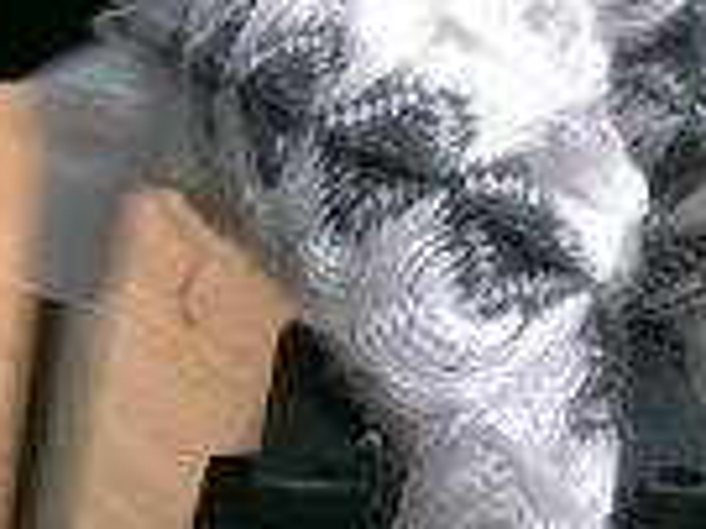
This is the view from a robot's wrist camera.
The depth of pixel [337, 227] is 3.2 inches.
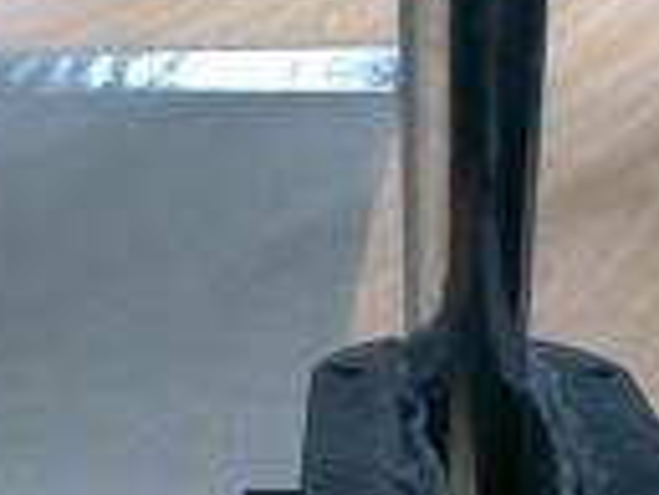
The depth of pixel [12, 160] is 13.0 inches.
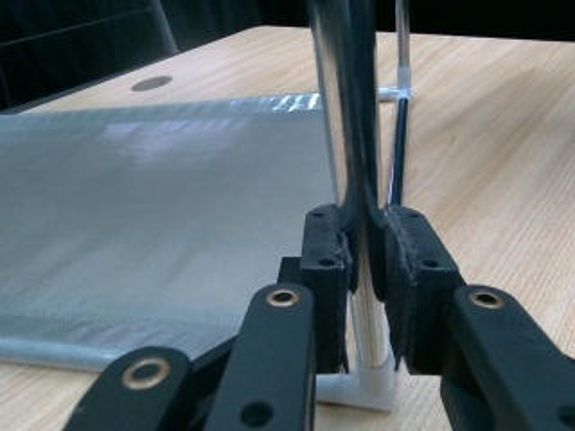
The depth of pixel [159, 24] is 65.9 inches.
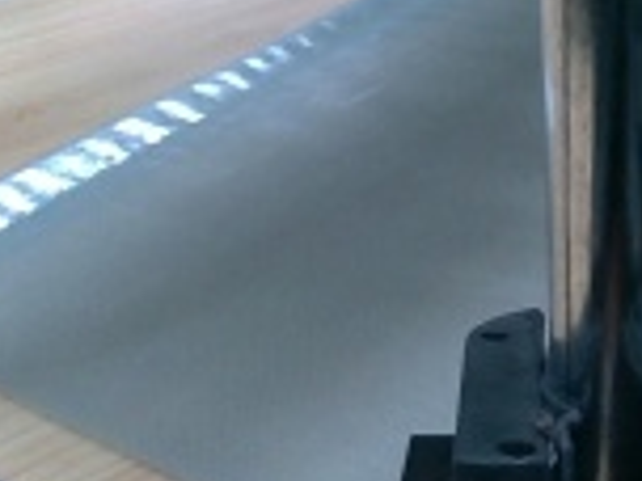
The depth of pixel [314, 217] is 12.1 inches.
